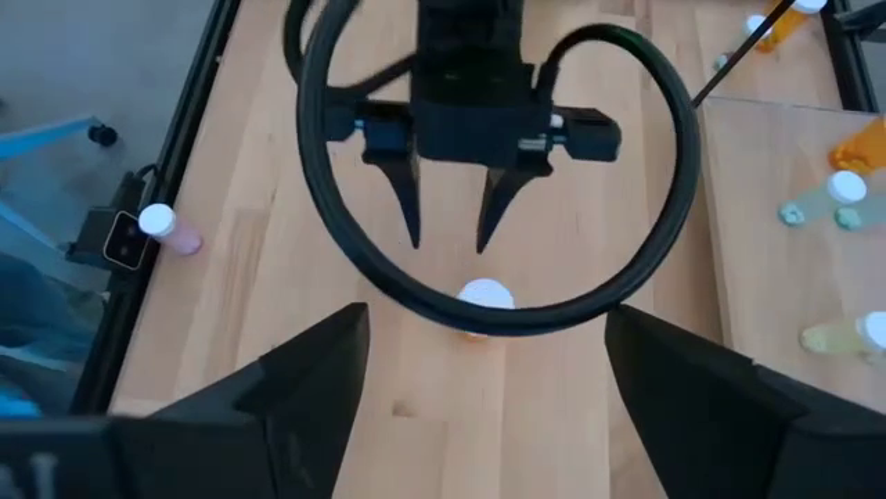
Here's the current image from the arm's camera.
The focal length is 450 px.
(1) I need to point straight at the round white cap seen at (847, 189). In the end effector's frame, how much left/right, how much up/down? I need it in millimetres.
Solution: right: 315 mm / down: 29 mm
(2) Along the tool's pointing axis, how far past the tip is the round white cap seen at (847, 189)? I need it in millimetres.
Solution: 250 mm
